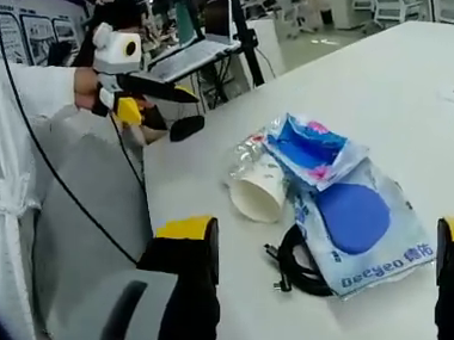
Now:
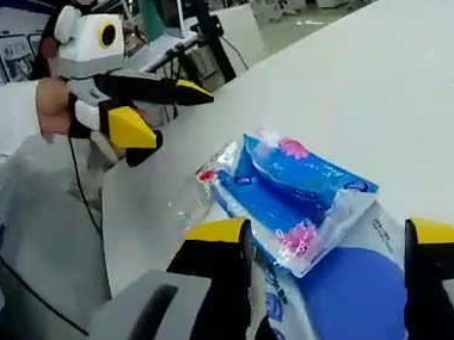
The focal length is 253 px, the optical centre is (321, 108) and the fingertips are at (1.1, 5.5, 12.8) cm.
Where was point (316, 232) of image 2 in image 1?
[330, 166]
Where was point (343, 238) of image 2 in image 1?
[347, 175]
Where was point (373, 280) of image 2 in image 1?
[364, 203]
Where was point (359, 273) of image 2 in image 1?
[356, 198]
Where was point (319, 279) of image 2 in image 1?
[330, 199]
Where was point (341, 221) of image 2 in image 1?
[346, 162]
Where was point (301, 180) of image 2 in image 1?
[325, 138]
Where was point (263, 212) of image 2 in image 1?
[297, 159]
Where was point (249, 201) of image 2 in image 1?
[288, 152]
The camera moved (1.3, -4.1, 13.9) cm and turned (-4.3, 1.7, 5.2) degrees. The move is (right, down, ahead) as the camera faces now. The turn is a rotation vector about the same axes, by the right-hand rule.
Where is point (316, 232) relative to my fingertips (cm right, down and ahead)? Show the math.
Same point in image 1: (330, 166)
Lens distortion: too large to triangulate
Depth: about 16.7 cm
Right of the camera: about -0.4 cm
Down from the camera: about 8.9 cm
From the fingertips = (right, down, depth) - fingertips = (-0.4, 8.9, 16.7) - (1.1, 5.5, 12.8) = (-1.5, 3.4, 3.9) cm
If I closed now, would that point be between the fingertips? no
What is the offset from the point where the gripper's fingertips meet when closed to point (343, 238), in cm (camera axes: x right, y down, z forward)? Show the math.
Same point in image 1: (347, 175)
Lens distortion: too large to triangulate
Depth: about 18.9 cm
Right of the camera: about 1.8 cm
Down from the camera: about 10.7 cm
From the fingertips = (right, down, depth) - fingertips = (1.8, 10.7, 18.9) - (1.1, 5.5, 12.8) = (0.7, 5.2, 6.1) cm
If I closed now, would that point be between the fingertips? no
